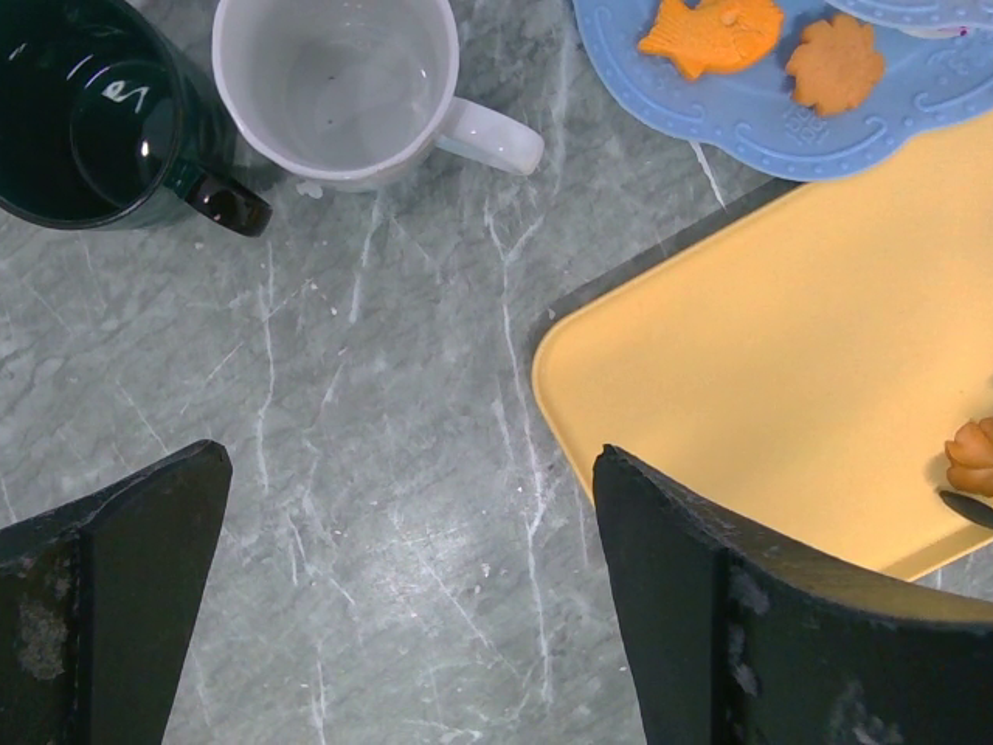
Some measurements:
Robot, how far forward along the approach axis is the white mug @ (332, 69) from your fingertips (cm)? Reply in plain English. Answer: The forward distance from the fingertips along the approach axis to the white mug @ (332, 69) is 23 centimetres.
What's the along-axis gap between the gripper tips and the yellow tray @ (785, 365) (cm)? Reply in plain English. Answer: The along-axis distance from the fingertips to the yellow tray works out to 15 centimetres.
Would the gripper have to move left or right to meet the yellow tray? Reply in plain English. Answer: To reach the yellow tray, the hand has to go right.
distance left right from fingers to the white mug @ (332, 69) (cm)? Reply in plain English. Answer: The TCP must translate sideways to align with the white mug @ (332, 69), by 4 centimetres left.
